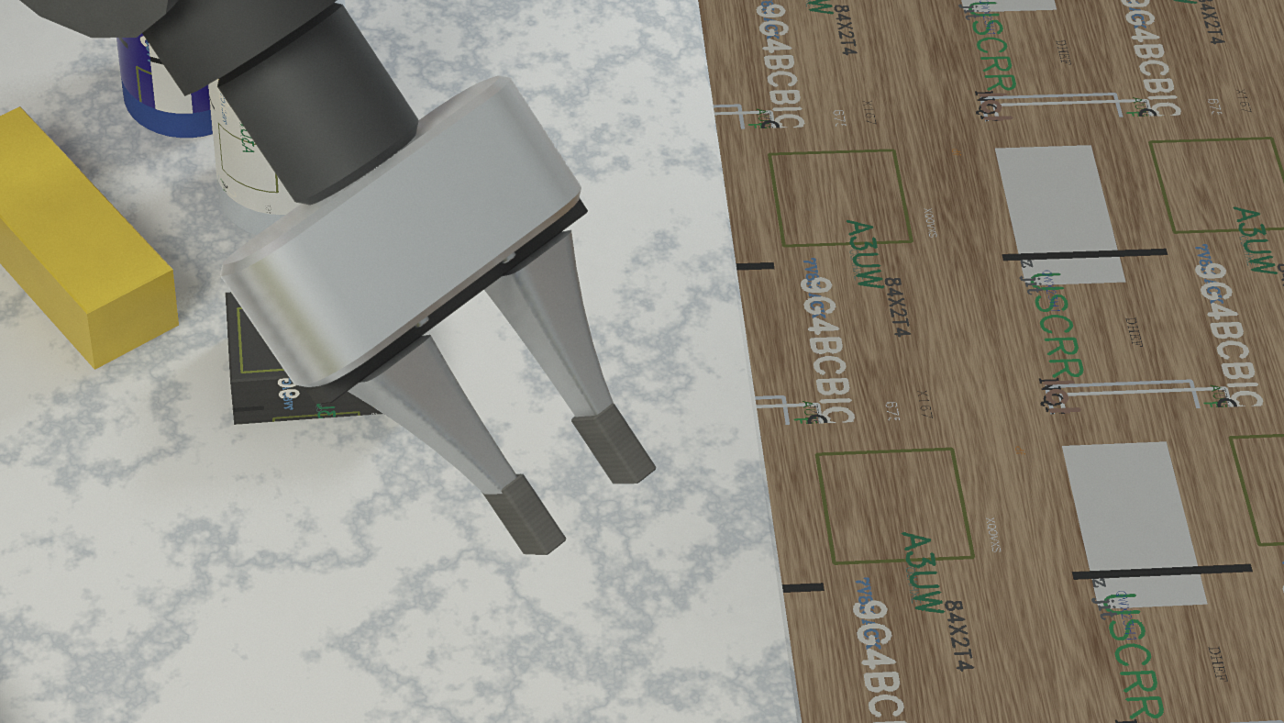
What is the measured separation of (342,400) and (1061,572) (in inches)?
41.24

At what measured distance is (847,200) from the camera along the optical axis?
2.423 metres

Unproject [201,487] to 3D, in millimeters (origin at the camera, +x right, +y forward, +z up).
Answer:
(-173, 1222, -50)

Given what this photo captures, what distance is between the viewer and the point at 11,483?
1.219 meters

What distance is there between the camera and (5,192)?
127.3 centimetres

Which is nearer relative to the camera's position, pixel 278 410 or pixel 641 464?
pixel 641 464

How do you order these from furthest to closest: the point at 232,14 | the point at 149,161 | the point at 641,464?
the point at 149,161 > the point at 641,464 > the point at 232,14

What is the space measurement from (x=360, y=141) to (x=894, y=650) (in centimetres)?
128.9

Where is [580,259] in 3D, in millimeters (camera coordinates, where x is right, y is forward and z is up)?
(-26, 1310, 43)

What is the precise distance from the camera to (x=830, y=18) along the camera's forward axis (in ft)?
8.397

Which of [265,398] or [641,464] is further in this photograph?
[265,398]

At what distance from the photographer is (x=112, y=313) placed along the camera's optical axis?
1.242 metres

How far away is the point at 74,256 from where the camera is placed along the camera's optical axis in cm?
125.1

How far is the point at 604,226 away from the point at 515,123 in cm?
39.8

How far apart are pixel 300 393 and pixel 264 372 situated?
1.7cm

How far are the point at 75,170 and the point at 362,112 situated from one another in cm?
40.6

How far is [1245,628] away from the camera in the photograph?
7.107 feet

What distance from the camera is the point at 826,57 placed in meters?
2.529

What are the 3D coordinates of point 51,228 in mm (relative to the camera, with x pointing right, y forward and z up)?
(-240, 1261, 54)

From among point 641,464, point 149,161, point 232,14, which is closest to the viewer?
point 232,14

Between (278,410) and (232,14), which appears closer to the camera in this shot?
(232,14)

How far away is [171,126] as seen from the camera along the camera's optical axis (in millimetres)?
1343

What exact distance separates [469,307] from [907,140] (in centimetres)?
122.3
